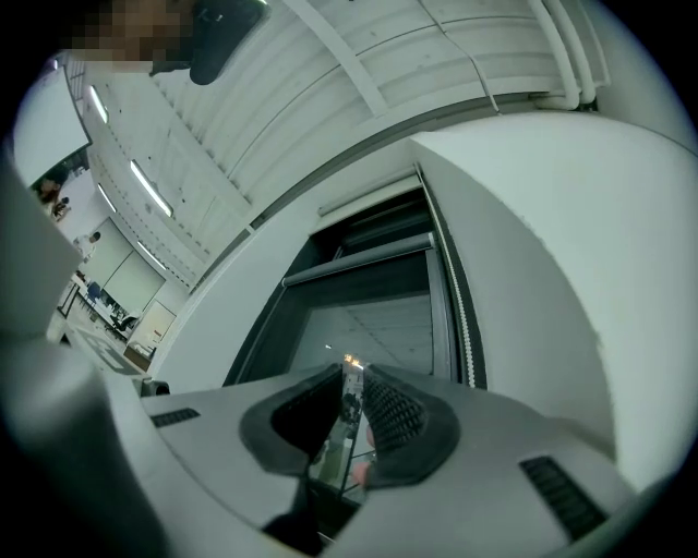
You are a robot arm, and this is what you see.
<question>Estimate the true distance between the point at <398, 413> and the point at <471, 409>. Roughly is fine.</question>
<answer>Close to 34 mm.</answer>
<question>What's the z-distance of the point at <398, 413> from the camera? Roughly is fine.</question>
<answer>It's roughly 65 mm from the lens.</answer>
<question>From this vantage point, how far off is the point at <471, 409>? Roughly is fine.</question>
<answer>It's roughly 45 mm from the lens.</answer>
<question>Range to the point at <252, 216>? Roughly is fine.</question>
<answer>Looks like 1522 mm.</answer>
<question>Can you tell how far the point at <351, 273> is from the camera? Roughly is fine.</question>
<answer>It's about 613 mm away.</answer>
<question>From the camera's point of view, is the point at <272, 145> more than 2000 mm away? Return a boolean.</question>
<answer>False</answer>
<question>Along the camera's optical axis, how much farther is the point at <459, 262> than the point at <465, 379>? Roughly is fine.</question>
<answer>Around 139 mm deeper.</answer>
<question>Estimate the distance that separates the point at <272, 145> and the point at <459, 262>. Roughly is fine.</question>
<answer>1631 mm or so.</answer>
